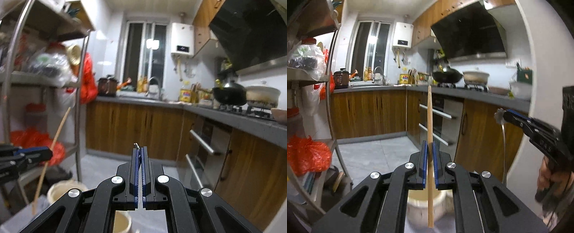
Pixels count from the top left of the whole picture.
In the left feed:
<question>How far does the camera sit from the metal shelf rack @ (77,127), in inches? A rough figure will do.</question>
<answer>about 34 inches</answer>
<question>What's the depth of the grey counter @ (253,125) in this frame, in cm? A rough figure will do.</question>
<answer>about 32 centimeters</answer>
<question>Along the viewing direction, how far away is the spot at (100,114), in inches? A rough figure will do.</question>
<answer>about 65 inches</answer>
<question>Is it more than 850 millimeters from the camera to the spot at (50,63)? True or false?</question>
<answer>false</answer>
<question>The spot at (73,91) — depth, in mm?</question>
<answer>about 979 millimeters</answer>
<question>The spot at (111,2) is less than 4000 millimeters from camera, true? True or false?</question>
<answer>true</answer>
